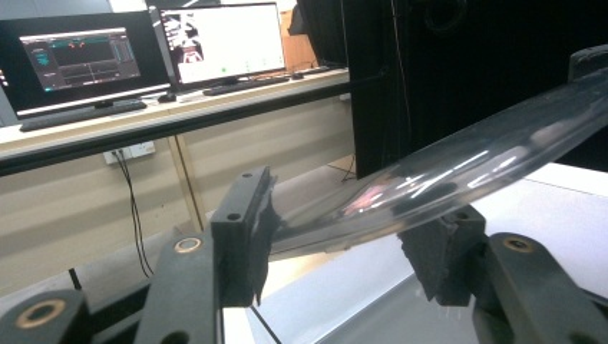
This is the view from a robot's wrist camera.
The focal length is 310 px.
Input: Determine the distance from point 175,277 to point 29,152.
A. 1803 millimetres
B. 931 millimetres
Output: B.
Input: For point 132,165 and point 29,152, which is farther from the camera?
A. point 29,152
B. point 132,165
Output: B.
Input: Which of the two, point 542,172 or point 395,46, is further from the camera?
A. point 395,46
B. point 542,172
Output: A.
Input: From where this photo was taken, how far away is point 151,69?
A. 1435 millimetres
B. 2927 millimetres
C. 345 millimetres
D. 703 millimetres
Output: A.
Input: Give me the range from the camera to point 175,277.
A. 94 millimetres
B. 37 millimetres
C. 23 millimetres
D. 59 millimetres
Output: D.
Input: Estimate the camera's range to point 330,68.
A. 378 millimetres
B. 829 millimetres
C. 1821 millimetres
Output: C.
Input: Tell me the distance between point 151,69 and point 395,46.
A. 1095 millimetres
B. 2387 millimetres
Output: A.
